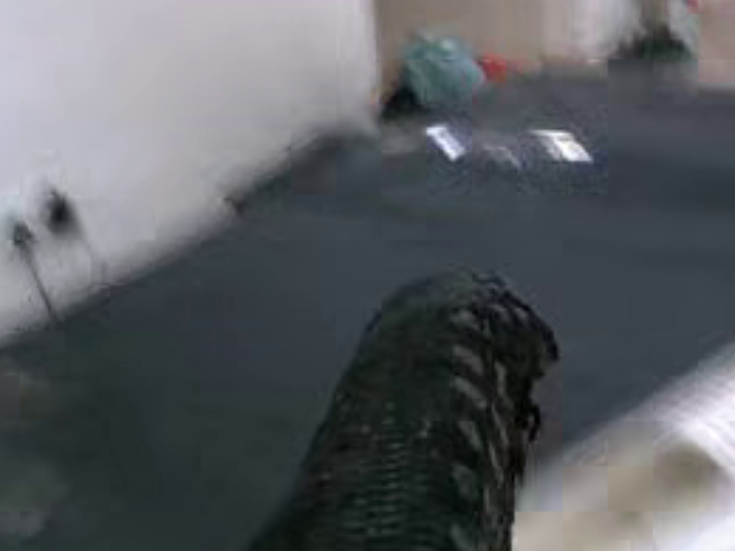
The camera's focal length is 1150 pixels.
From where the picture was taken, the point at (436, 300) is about 9.4 centimetres away.
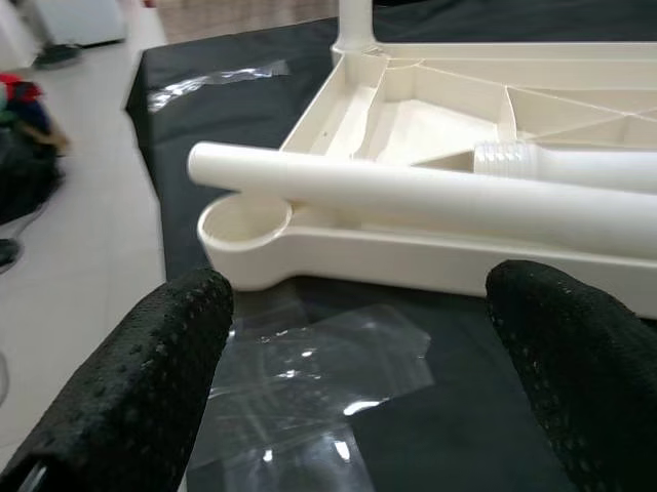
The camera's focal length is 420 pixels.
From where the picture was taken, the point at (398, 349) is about 19.7 centimetres away.
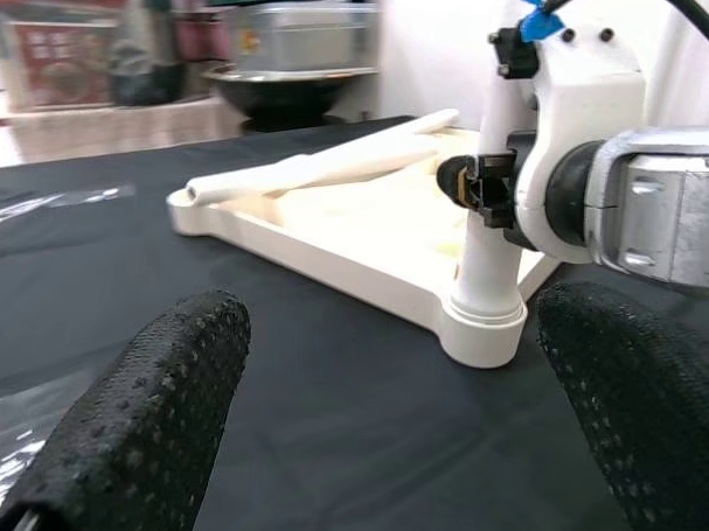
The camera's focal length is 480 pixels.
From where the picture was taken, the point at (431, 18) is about 90.5 centimetres away.
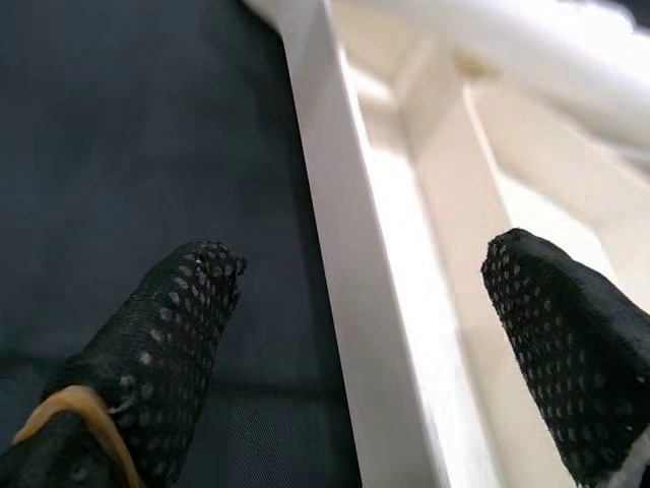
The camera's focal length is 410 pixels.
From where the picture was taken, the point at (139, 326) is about 6.2 centimetres away.
